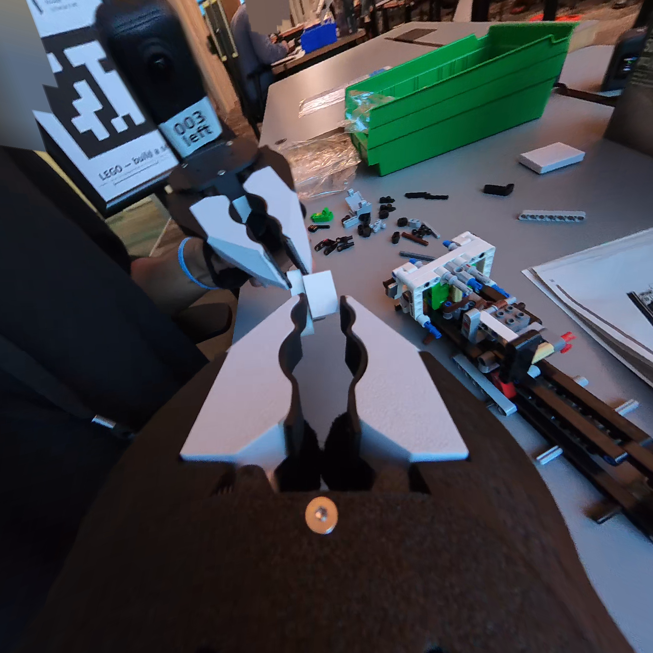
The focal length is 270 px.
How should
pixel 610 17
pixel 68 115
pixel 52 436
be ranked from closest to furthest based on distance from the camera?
pixel 52 436 < pixel 68 115 < pixel 610 17

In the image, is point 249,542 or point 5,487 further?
point 5,487

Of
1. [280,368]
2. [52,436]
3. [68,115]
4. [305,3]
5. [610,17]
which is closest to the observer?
[280,368]

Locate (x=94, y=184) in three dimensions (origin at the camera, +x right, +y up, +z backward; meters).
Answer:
(-0.446, 0.272, -0.526)

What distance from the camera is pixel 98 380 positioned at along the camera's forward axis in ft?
0.718

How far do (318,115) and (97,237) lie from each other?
709 mm

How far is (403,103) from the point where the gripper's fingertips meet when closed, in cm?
39.9

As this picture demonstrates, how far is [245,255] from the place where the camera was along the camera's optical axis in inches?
6.29

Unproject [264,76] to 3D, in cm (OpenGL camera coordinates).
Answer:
(-53.0, 212.6, -232.5)

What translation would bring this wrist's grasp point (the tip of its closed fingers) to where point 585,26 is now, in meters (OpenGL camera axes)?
(0.525, 0.591, -0.402)

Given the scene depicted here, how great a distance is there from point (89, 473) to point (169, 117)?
0.259 meters

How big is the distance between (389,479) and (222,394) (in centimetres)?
5.0

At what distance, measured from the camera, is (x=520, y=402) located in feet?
0.613

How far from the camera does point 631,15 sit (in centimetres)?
251.7

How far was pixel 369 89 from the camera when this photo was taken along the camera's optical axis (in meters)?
0.532

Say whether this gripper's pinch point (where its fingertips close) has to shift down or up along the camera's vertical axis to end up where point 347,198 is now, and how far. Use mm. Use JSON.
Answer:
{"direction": "up", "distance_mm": 183}

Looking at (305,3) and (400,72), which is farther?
(305,3)

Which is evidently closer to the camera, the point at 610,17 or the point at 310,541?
the point at 310,541

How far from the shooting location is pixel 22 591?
156 mm

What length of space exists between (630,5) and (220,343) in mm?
5024

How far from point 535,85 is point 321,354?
506 mm

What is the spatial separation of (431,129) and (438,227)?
200 millimetres

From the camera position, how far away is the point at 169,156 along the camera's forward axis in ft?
1.938

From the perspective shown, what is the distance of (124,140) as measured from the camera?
0.533m

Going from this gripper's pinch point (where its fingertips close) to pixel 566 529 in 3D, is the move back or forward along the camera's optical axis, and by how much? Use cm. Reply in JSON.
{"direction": "back", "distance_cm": 10.1}

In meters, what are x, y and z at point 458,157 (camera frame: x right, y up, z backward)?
(0.210, 0.270, -0.437)

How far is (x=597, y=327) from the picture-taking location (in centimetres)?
20.0
